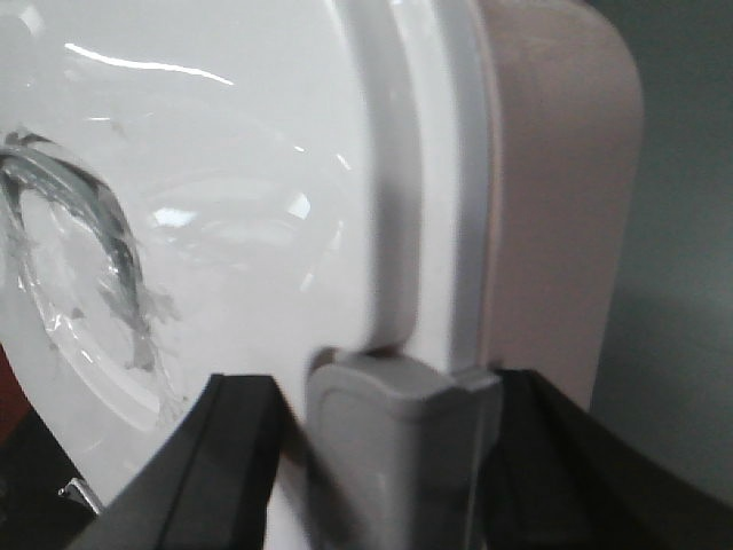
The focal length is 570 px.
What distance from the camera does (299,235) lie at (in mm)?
103

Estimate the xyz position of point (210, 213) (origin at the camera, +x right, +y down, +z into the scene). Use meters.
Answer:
(-0.033, -0.009, 0.120)

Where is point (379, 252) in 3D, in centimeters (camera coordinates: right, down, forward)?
(0.2, -0.1, 9.2)

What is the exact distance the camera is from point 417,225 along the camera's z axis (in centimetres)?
9.2

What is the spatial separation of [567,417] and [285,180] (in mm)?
62

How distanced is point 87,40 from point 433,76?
0.091 m

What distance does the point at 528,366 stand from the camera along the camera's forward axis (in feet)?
0.365

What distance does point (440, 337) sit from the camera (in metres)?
0.095

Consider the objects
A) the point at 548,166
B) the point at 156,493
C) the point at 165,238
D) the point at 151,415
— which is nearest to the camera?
the point at 156,493

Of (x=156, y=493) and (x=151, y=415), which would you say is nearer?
(x=156, y=493)

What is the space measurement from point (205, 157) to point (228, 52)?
0.075ft

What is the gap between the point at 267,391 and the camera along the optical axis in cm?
10.3

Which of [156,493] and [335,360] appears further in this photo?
[335,360]

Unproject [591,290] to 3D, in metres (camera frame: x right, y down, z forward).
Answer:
(0.047, 0.007, 0.120)

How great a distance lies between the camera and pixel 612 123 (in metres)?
0.103

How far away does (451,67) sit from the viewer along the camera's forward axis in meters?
0.085

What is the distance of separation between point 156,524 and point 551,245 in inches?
3.03

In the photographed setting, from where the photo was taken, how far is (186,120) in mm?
117

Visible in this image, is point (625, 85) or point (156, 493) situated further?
point (625, 85)

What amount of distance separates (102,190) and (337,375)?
9.6 cm

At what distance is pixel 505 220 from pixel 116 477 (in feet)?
0.681

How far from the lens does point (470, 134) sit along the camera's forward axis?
0.285 feet

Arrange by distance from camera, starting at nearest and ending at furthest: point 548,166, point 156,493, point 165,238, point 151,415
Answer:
point 156,493 → point 548,166 → point 165,238 → point 151,415
